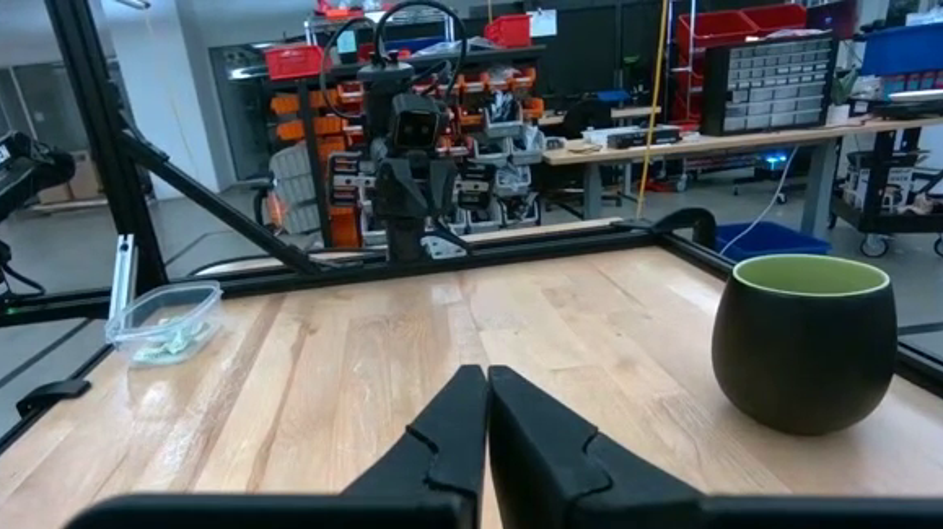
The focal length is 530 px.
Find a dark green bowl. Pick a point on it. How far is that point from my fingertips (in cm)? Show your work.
Where the fingertips would meet: at (477, 384), depth ~ 10.9 cm
Dark green bowl: at (803, 344), depth ~ 32.1 cm
Forward = object depth - fingertip depth = 32.1 - 10.9 = 21.2 cm
Right of the fingertips ~ 22.1 cm
Down from the fingertips ~ 1.2 cm
Distance = sqrt(forward**2 + right**2 + down**2) = sqrt(21.2**2 + 22.1**2 + 1.2**2) = 30.6 cm
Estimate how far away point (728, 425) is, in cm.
37.5
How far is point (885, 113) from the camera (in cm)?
222.4
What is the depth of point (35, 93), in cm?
457.9
